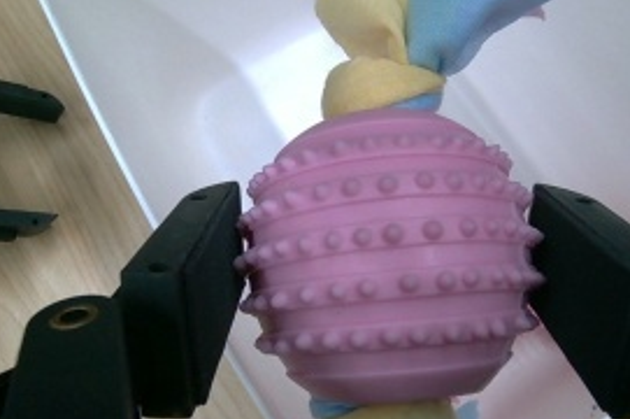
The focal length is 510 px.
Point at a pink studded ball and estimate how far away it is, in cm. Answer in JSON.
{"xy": [389, 236], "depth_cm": 7.6}
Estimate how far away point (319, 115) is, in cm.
29.6
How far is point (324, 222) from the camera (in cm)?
8.2
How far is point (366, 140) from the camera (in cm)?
8.4
